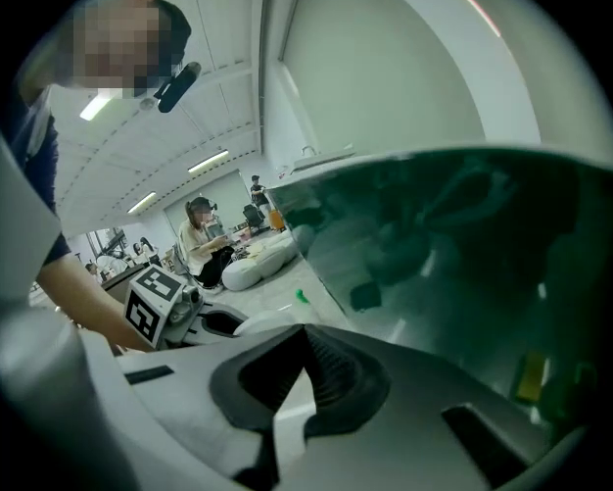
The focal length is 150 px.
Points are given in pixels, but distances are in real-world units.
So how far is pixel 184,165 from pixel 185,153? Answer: 0.42 m.
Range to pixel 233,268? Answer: 1.22 m.
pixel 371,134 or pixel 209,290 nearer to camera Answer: Pixel 371,134.
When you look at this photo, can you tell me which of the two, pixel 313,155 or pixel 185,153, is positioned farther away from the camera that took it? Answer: Pixel 185,153.
